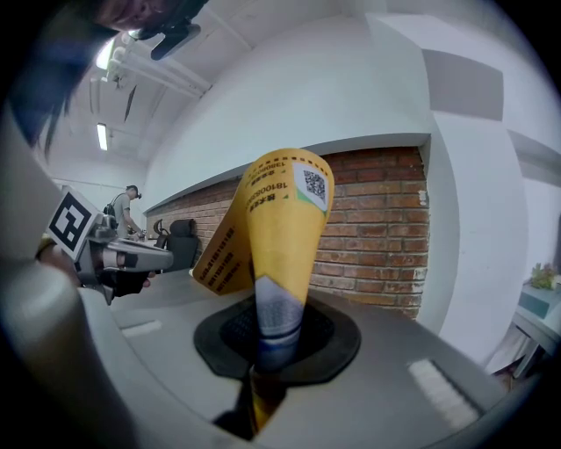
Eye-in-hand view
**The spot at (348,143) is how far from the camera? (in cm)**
Around 43.0 cm.

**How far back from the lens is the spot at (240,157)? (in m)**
The camera is 0.681 m from the spot at (240,157).

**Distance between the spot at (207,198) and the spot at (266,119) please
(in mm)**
My estimate is 820 mm.

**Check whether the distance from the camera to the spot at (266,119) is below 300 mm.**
No.

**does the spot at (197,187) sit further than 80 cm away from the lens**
Yes.

